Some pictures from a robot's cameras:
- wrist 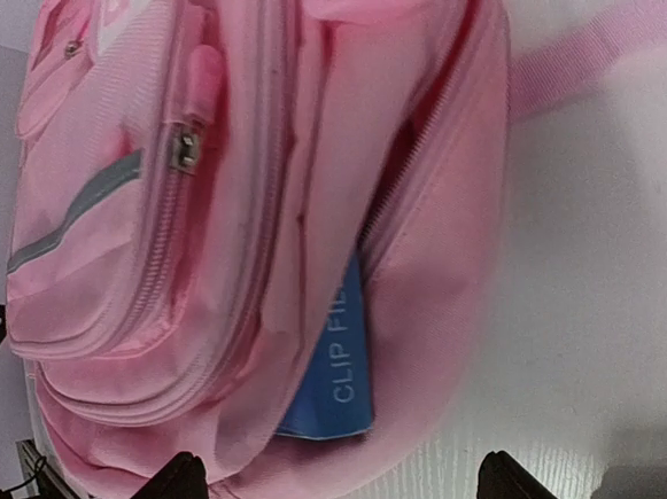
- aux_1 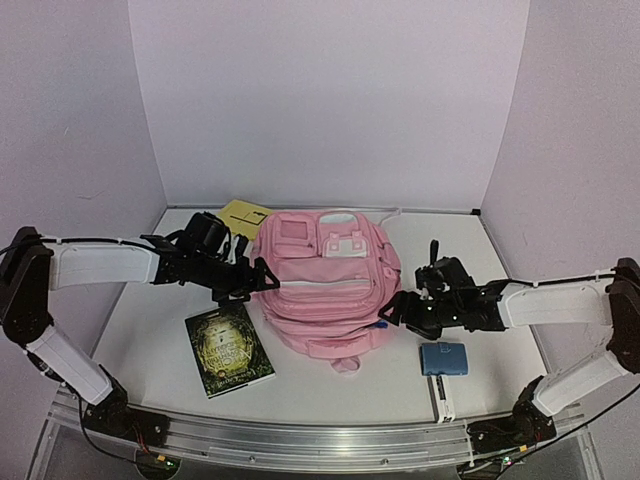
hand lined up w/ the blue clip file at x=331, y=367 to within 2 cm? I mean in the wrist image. yes
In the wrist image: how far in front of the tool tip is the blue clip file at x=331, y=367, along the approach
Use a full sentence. Along where the gripper points, the separation between its tips and the blue clip file at x=331, y=367 is 4.2 cm.
